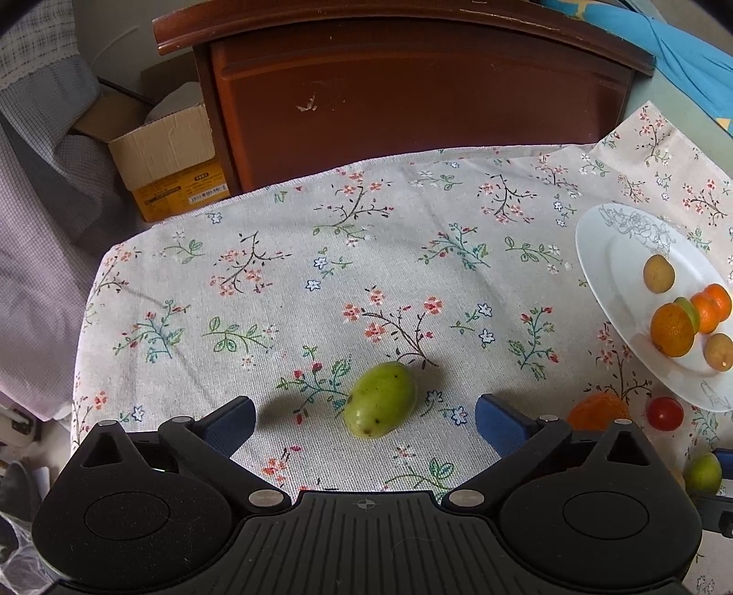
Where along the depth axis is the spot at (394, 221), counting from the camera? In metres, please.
0.232 metres
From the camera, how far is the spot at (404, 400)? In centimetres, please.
13.7 centimetres
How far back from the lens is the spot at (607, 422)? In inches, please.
4.6 inches
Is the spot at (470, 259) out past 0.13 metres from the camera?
yep
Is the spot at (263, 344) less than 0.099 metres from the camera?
nope
